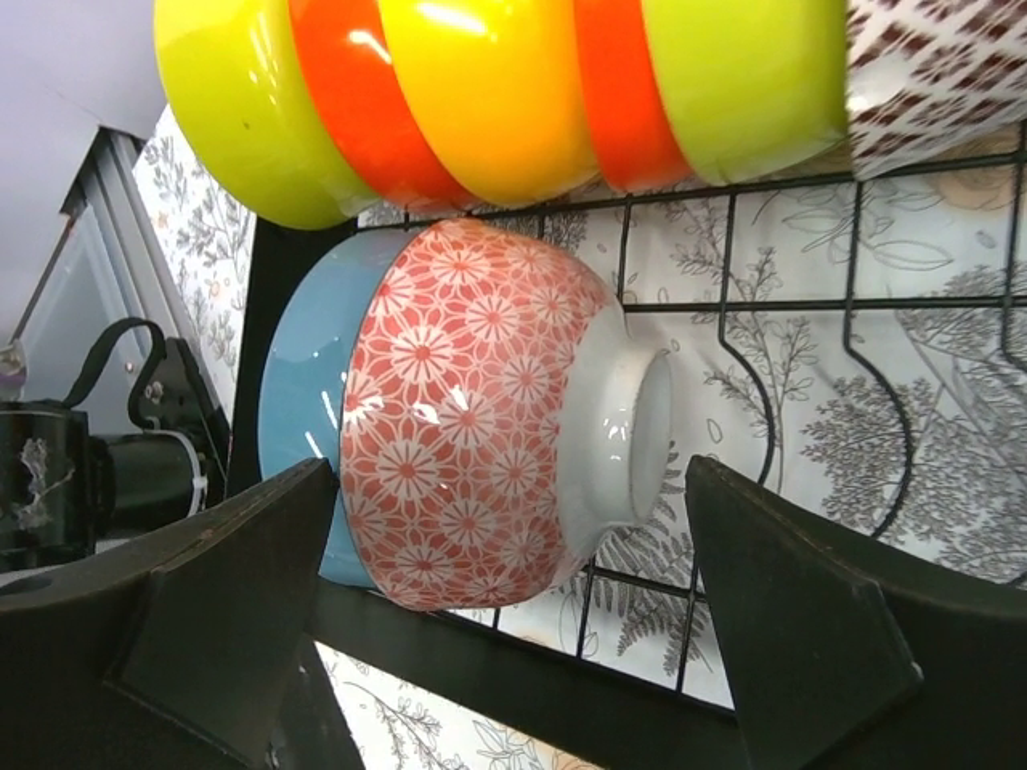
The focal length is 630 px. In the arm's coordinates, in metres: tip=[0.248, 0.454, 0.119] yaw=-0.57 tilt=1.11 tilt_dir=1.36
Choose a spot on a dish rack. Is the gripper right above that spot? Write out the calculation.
Dish rack: at (461, 658)
Spot straight below the gripper: (508, 473)
Offset right in the image ~ -0.062 m
Offset up in the image ~ -0.067 m
Image right, in the arm's axes = (cos(yaw), sin(yaw)) = (cos(-0.57), sin(-0.57)) = (0.842, -0.540)
Image up, in the arm's axes = (-sin(yaw), cos(yaw)) = (0.540, 0.842)
Move = offset right * image right + offset up * image up = -0.062 * (0.842, -0.540) + (-0.067) * (0.540, 0.842) = (-0.088, -0.023) m
Goal = tip + move = (0.248, 0.454) + (-0.088, -0.023) = (0.160, 0.431) m
Length of the move = sqrt((-0.088)**2 + (-0.023)**2) = 0.091 m
Lined up (within 0.02 m)? 0.091 >= 0.02, so no
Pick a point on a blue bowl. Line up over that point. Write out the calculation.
Blue bowl: at (318, 328)
Spot straight below the gripper: (508, 473)
Offset right in the image ~ -0.039 m
Offset up in the image ~ 0.035 m
Image right, in the arm's axes = (cos(yaw), sin(yaw)) = (cos(-0.57), sin(-0.57)) = (0.842, -0.540)
Image up, in the arm's axes = (-sin(yaw), cos(yaw)) = (0.540, 0.842)
Move = offset right * image right + offset up * image up = -0.039 * (0.842, -0.540) + 0.035 * (0.540, 0.842) = (-0.014, 0.051) m
Goal = tip + move = (0.248, 0.454) + (-0.014, 0.051) = (0.234, 0.505) m
Length of the move = sqrt((-0.014)**2 + 0.051**2) = 0.053 m
Lined up to begin with (within 0.02 m)? 0.053 >= 0.02, so no
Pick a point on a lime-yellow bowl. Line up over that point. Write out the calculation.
Lime-yellow bowl: at (241, 103)
Spot straight below the gripper: (508, 473)
Offset right in the image ~ -0.091 m
Offset up in the image ~ 0.116 m
Image right, in the arm's axes = (cos(yaw), sin(yaw)) = (cos(-0.57), sin(-0.57)) = (0.842, -0.540)
Image up, in the arm's axes = (-sin(yaw), cos(yaw)) = (0.540, 0.842)
Move = offset right * image right + offset up * image up = -0.091 * (0.842, -0.540) + 0.116 * (0.540, 0.842) = (-0.014, 0.147) m
Goal = tip + move = (0.248, 0.454) + (-0.014, 0.147) = (0.234, 0.601) m
Length of the move = sqrt((-0.014)**2 + 0.147**2) = 0.148 m
Lined up to begin with (within 0.02 m)? 0.148 >= 0.02, so no
